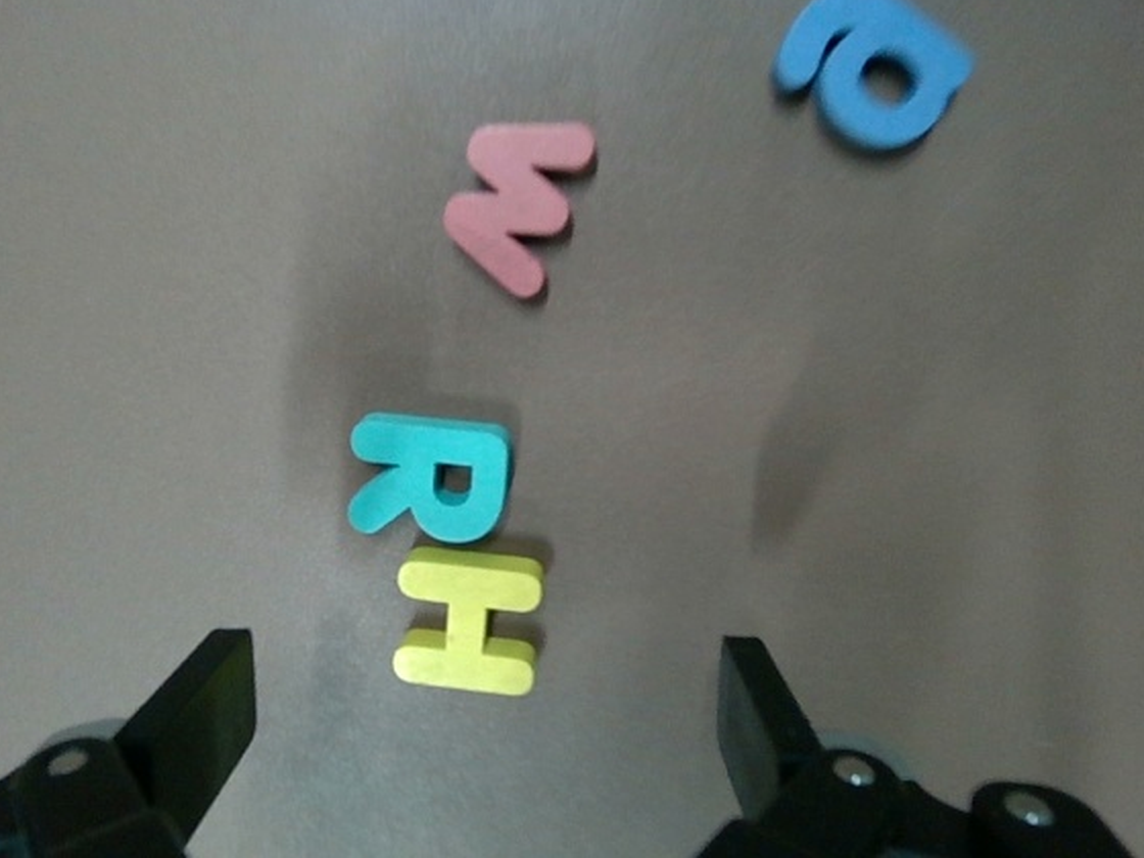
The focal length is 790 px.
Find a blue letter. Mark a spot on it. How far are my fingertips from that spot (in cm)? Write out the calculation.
Where the fingertips would meet: pixel (487, 675), depth ≈ 16.4 cm
Blue letter: pixel (873, 64), depth ≈ 15.3 cm
Forward = object depth - fingertip depth = 15.3 - 16.4 = -1.1 cm
Right of the fingertips ≈ 7.6 cm
Down from the fingertips ≈ -12.3 cm
Straight-line distance = √(forward² + right² + down²) = √((-1.1)² + 7.6² + (-12.3)²) = 14.5 cm
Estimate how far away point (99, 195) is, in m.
0.17
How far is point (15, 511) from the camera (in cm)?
18.6
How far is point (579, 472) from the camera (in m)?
0.17
